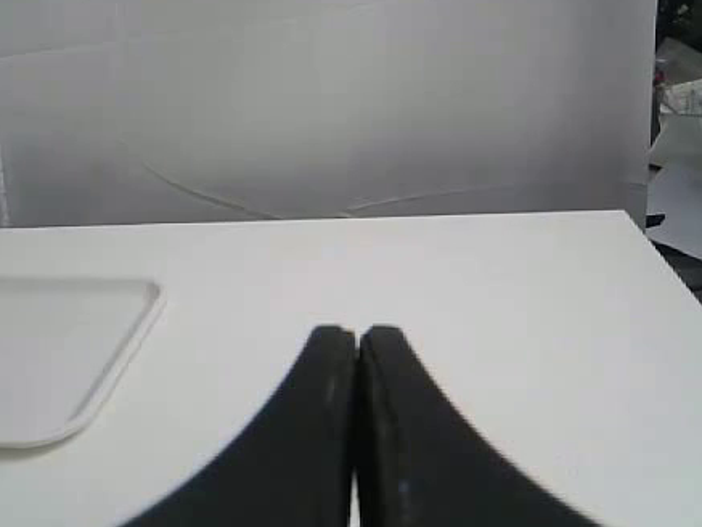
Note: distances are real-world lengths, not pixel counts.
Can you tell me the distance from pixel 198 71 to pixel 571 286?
0.414 m

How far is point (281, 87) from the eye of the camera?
0.775 meters

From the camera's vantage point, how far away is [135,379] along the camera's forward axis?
51.1 centimetres

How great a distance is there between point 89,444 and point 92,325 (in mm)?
131

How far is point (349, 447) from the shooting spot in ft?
0.317

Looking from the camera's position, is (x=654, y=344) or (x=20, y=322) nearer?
(x=654, y=344)

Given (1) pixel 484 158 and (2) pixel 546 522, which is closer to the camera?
(2) pixel 546 522

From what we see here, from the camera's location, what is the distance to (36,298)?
60.7 cm

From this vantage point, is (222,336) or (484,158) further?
(484,158)

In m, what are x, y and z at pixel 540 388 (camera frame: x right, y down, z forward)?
(0.115, 0.075, 0.490)

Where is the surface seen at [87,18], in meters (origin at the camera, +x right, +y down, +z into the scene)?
(-0.255, -0.237, 0.752)

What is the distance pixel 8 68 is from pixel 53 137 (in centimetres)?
7.8

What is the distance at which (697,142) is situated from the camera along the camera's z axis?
2.643 meters

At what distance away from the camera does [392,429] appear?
3.40 inches

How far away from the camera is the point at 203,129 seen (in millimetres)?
794

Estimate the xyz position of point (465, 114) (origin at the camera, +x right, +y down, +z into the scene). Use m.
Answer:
(0.114, -0.149, 0.783)

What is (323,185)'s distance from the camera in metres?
0.817

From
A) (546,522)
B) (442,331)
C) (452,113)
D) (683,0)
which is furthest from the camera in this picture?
(683,0)

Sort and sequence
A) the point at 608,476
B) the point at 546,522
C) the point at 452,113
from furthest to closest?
the point at 452,113 → the point at 608,476 → the point at 546,522

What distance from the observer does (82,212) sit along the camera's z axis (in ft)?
2.738

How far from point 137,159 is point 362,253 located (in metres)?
0.288

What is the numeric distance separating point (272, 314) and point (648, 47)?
1.486 ft

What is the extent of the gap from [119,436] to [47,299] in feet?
0.623
